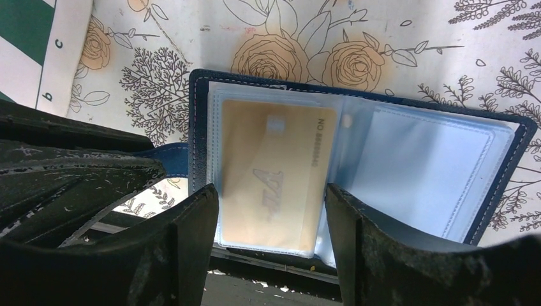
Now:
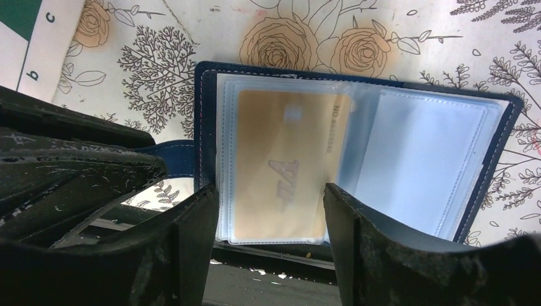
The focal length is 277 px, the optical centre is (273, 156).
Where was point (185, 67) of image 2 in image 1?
[180, 86]
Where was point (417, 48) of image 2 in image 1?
[413, 60]
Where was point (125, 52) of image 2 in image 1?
[126, 73]
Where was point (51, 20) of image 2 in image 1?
[60, 45]
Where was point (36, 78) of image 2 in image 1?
[50, 99]
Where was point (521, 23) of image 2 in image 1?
[532, 29]
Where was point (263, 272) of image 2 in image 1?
[265, 284]
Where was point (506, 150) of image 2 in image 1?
[520, 167]
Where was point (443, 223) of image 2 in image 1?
hidden
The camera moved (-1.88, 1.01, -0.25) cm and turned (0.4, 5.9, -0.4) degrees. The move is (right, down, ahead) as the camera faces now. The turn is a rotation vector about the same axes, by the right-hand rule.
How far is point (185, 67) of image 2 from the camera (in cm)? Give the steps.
In image 1: (180, 86)
Lens distortion: small
Without the rotation = (180, 86) rotated by (-0.4, -5.9, 0.4) degrees = (148, 84)
Shift in x = 148 - 185 = -37 px
Pixels from centre = 148 - 273 = -125 px
Depth = (focal length * move right - pixels from centre * move ahead) / shift = (277 * (-1.88) - (-125) * (-0.25)) / (-37) = (-520.76 - 31.25) / (-37) = -552.01 / (-37) = 14.9 cm
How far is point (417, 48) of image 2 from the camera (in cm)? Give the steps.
In image 1: (413, 60)
Lens distortion: small
Without the rotation = (413, 60) rotated by (-0.4, -5.9, 0.4) degrees = (379, 67)
Shift in x = 379 - 417 = -38 px
Pixels from centre = 379 - 273 = 106 px
Depth = (focal length * move right - pixels from centre * move ahead) / shift = (277 * (-1.88) - 106 * (-0.25)) / (-38) = (-520.76 - (-26.5)) / (-38) = -494.26 / (-38) = 13.0 cm
